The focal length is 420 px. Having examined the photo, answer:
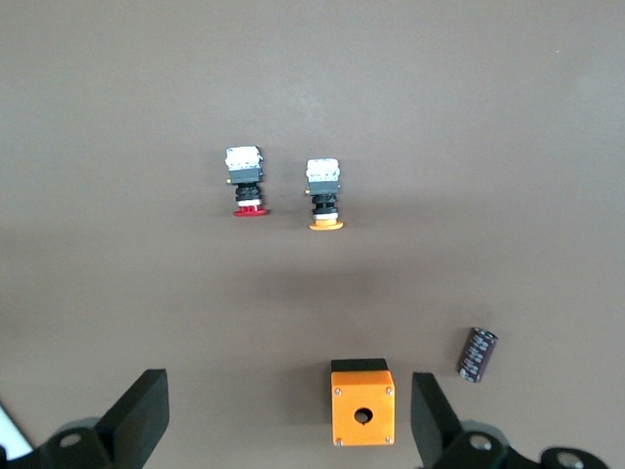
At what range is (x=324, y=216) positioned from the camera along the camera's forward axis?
46.7 cm

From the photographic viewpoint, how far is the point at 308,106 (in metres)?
0.469

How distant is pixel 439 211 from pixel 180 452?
46.7 centimetres

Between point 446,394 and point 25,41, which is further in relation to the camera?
point 446,394

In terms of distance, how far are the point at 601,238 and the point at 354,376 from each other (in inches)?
13.59

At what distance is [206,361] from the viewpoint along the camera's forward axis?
53.6 cm

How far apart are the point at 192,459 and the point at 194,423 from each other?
0.057 m

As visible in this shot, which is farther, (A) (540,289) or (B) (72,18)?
(A) (540,289)

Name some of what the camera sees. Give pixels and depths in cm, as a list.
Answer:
- small dark cylinder [476, 356]: 51.0 cm
- orange box [361, 406]: 47.8 cm

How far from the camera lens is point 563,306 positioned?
1.683 feet

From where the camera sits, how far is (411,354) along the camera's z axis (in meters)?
0.530

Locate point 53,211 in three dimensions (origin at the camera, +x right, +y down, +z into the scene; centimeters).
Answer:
(-31.0, -2.8, 49.8)

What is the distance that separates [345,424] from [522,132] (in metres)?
0.397

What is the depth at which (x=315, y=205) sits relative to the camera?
0.490 metres

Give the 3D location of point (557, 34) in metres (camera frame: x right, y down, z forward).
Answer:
(0.272, -0.221, 0.447)

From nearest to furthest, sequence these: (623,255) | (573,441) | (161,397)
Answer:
(161,397)
(623,255)
(573,441)

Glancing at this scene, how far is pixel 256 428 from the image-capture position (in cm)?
55.5

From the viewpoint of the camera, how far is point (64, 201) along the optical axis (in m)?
0.496
